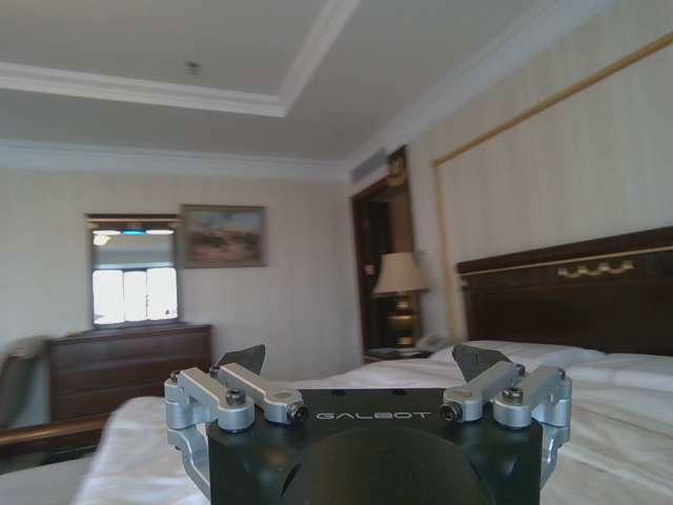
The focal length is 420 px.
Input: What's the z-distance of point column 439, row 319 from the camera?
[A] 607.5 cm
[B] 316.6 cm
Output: B
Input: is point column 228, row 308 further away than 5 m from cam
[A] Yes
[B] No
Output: B
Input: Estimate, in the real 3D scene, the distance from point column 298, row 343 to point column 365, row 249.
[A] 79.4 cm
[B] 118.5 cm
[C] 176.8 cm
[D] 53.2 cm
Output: B
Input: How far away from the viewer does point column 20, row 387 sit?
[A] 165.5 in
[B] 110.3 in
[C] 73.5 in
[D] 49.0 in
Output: B
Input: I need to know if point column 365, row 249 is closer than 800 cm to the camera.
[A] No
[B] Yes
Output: B
